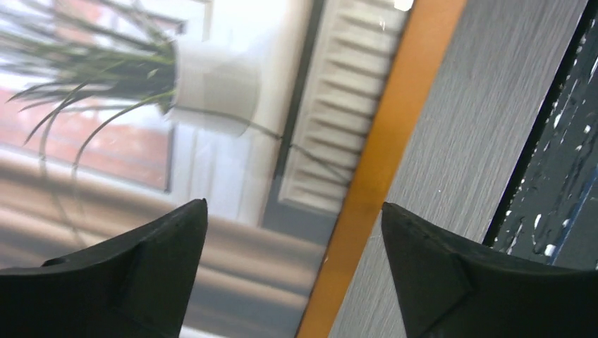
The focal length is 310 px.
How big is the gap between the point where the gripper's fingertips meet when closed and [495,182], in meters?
0.214

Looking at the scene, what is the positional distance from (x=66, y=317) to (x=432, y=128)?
0.260 m

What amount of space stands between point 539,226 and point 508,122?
0.104 m

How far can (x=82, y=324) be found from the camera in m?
0.065

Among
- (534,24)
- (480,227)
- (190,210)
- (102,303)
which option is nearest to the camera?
(102,303)

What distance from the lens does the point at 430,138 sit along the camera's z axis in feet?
0.845

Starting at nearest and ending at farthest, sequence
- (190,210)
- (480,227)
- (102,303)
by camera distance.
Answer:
1. (102,303)
2. (190,210)
3. (480,227)

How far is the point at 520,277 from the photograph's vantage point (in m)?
0.057

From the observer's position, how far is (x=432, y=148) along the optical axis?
0.260 m

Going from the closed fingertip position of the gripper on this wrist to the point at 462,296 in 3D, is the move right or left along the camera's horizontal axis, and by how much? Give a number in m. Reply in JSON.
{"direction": "right", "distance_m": 0.044}

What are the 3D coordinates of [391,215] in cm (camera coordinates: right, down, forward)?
(4.1, 2.0, 13.4)

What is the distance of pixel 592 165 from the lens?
26.6 centimetres

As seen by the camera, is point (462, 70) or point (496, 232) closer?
point (462, 70)

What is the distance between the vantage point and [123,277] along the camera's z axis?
78mm

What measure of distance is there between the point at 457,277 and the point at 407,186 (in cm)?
19.6

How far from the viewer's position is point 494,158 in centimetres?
26.4

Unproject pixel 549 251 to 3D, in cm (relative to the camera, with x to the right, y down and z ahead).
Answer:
(23.6, 7.5, 28.4)

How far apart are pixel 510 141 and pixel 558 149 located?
0.045m

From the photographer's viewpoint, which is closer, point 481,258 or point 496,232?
point 481,258

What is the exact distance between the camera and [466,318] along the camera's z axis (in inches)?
2.93

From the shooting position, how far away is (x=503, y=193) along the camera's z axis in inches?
10.70

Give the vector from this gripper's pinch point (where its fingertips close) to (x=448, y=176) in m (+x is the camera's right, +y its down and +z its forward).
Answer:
(0.134, -0.013, 0.117)

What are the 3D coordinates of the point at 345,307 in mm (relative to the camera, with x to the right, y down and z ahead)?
(45, 131, 292)

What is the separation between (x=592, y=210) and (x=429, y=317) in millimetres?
286

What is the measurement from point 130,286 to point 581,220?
1.183 ft

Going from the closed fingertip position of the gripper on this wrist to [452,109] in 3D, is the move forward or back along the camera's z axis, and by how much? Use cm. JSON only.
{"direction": "forward", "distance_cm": 10.4}

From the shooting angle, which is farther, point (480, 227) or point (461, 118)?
point (480, 227)
